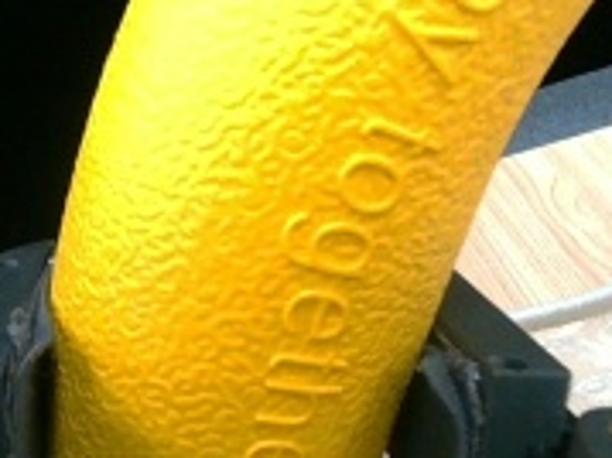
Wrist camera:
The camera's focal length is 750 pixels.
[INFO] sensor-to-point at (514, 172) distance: 0.52 m
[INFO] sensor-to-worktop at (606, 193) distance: 0.49 m
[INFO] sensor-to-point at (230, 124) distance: 0.07 m
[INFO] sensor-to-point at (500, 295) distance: 0.44 m
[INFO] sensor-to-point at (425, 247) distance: 0.08 m
